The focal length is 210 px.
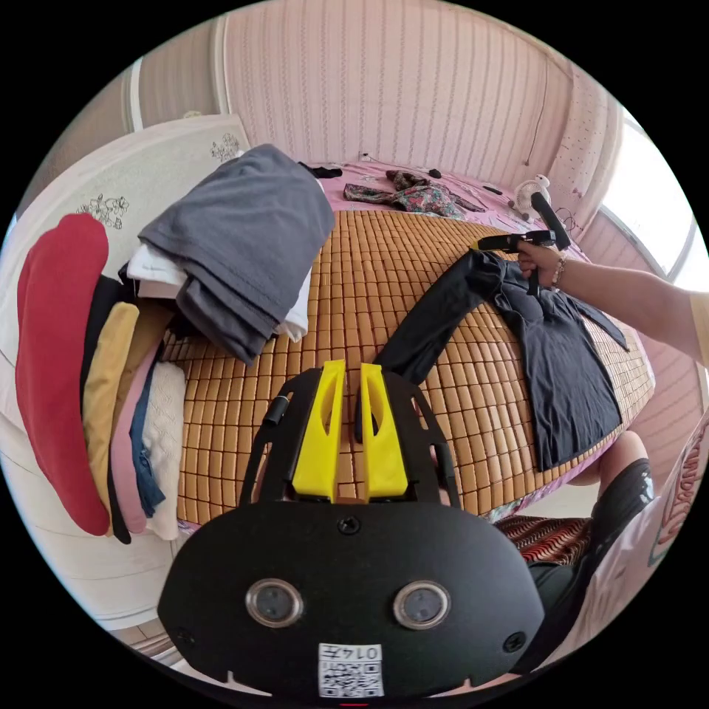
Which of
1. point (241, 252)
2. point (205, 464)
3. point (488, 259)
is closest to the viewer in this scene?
point (241, 252)

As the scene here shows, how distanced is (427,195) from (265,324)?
0.95 meters

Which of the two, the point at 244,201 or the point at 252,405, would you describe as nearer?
the point at 244,201

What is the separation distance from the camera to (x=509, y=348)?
0.41m

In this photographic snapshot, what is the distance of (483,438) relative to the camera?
0.32 meters

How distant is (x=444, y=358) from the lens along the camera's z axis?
1.277 feet

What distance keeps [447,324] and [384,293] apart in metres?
0.16

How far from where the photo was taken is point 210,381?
351 mm

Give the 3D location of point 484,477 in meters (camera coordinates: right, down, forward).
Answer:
(0.215, 0.194, 0.282)

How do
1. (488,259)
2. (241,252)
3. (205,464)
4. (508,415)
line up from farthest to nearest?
(488,259)
(508,415)
(205,464)
(241,252)

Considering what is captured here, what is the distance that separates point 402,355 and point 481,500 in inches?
11.60

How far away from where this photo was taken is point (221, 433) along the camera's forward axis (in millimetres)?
305

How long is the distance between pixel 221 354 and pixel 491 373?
0.56 meters

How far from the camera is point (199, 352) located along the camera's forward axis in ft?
1.25

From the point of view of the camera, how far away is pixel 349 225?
0.65 metres

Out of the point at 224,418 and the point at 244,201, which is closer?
the point at 244,201

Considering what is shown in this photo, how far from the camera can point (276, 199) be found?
0.837 ft

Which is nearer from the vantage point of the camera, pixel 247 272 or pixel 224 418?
pixel 247 272

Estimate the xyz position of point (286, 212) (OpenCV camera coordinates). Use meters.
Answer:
(-0.112, -0.237, 0.265)

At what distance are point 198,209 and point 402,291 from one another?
44.1 cm

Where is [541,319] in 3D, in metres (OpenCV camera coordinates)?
(0.542, -0.128, 0.458)

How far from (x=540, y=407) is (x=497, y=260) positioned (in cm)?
46.4

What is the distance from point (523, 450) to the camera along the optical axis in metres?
0.30
